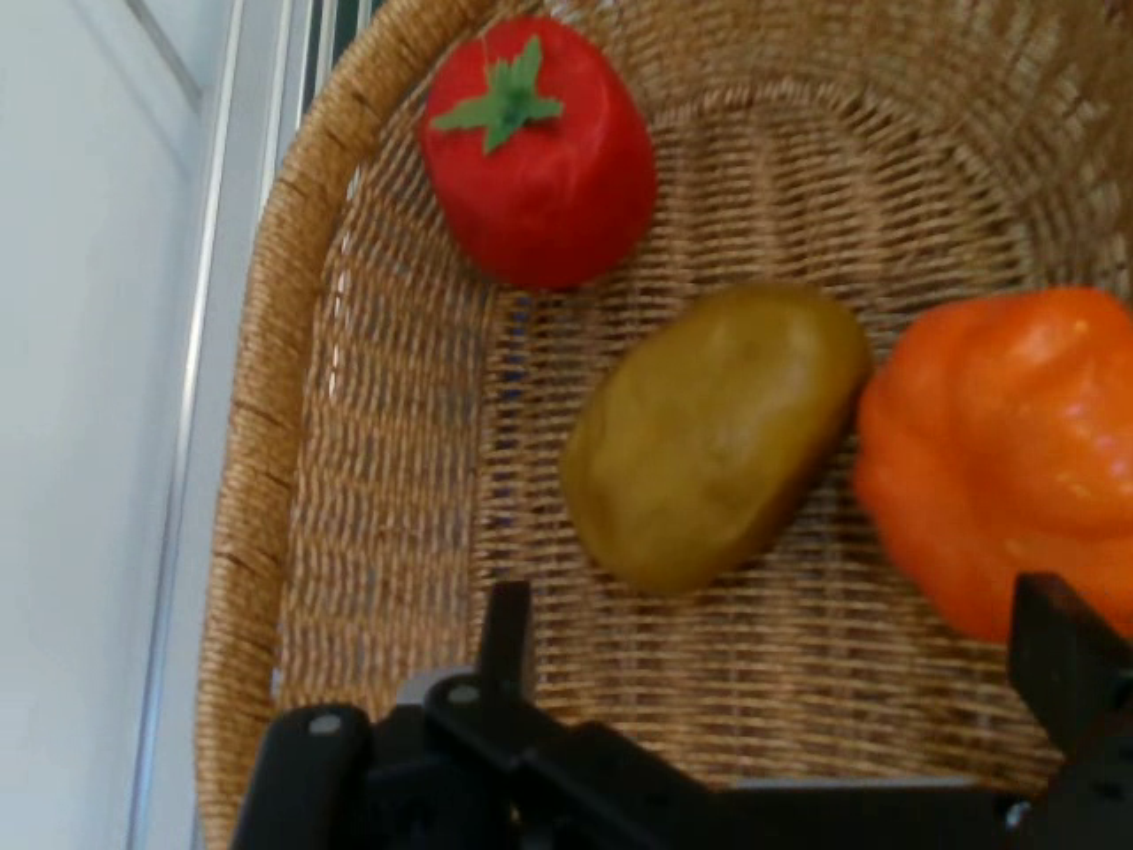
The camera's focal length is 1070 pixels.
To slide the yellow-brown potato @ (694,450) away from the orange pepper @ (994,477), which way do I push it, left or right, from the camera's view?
left
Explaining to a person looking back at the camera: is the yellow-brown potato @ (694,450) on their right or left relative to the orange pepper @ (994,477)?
right
